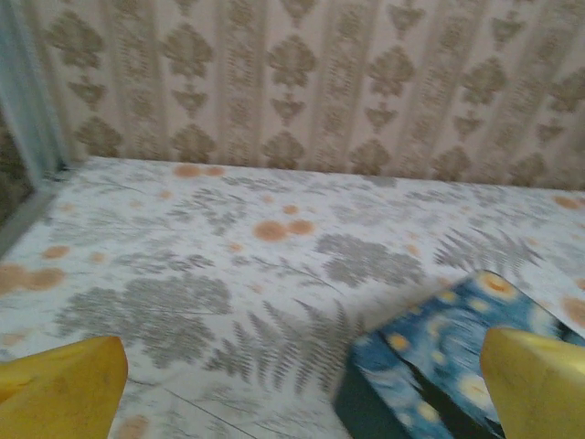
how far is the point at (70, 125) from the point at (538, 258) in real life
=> about 68.7 cm
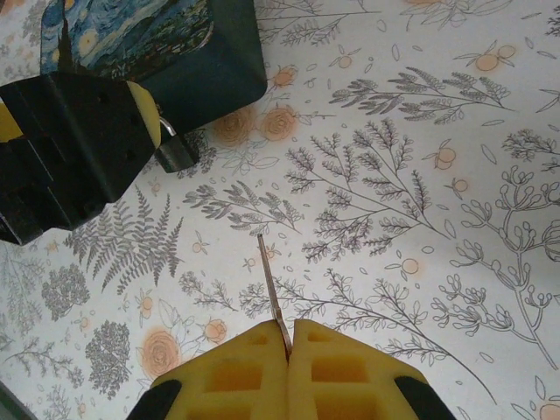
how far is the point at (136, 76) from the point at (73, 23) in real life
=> about 10.5 cm
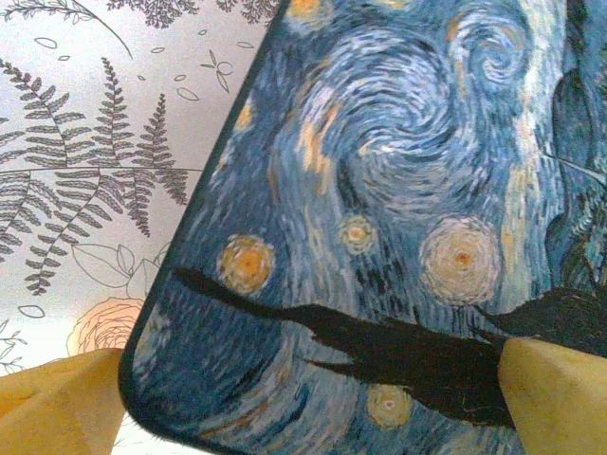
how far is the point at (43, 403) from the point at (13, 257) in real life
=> about 10.1 cm
